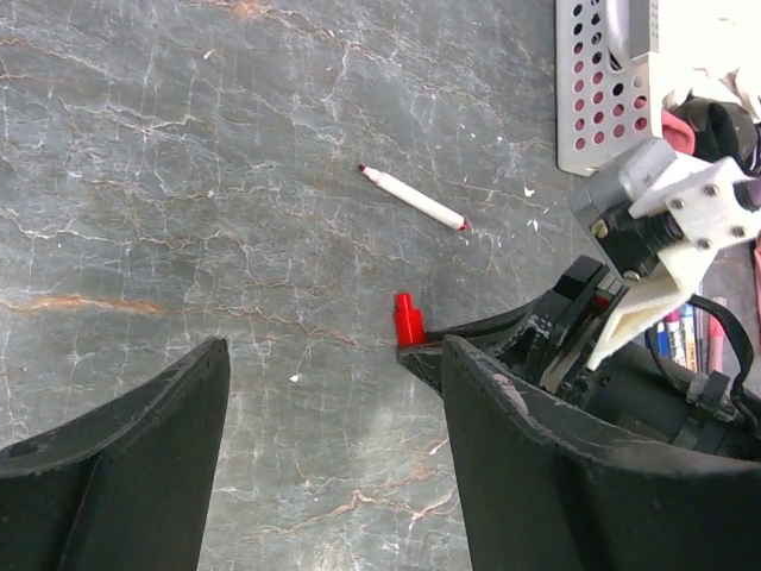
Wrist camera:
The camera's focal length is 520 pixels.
nearest to the jaws — the perforated basket at [608, 110] or the white pen at [387, 181]?
=> the white pen
